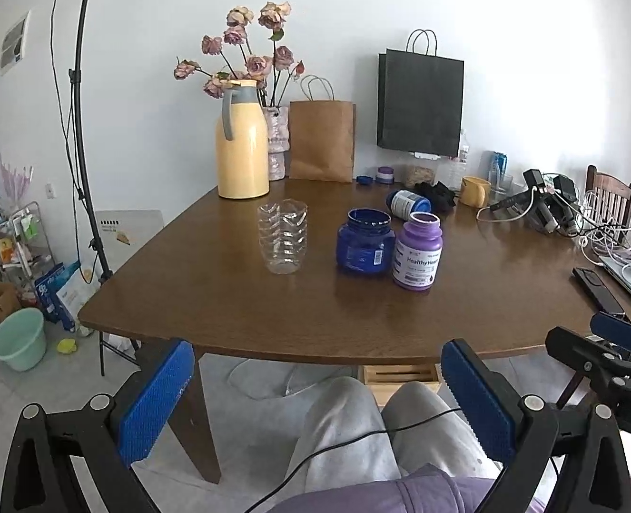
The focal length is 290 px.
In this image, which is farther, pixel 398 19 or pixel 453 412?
pixel 398 19

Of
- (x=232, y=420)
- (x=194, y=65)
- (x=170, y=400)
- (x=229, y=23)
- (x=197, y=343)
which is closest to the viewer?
(x=170, y=400)

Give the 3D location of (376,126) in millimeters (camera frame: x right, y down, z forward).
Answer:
(203, -429, 892)

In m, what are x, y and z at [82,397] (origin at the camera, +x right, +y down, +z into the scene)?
(-0.988, 0.598, 0.836)

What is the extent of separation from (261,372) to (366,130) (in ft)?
3.227

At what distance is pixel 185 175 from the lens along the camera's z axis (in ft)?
3.282

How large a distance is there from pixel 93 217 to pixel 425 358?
972mm

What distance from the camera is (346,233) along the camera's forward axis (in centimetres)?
41.0

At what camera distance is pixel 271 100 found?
0.775 meters

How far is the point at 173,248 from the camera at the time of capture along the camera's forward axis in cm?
47.7

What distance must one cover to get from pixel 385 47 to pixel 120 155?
42.84 inches

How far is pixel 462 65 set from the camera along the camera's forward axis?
2.191 ft

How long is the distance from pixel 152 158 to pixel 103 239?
20.70 inches

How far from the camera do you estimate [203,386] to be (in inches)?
39.72

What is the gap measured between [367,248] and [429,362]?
0.172 m

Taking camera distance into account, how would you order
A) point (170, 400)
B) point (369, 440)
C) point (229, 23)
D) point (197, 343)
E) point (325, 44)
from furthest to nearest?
point (325, 44), point (229, 23), point (369, 440), point (197, 343), point (170, 400)

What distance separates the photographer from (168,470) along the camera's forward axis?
0.689 m

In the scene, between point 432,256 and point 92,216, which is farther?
point 92,216

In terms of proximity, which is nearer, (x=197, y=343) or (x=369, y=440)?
(x=197, y=343)

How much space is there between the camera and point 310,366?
1.144 metres

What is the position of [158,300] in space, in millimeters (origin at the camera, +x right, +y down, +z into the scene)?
(-210, 59, 350)

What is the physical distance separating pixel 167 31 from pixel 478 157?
4.043 feet

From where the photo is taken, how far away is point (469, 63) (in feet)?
2.442
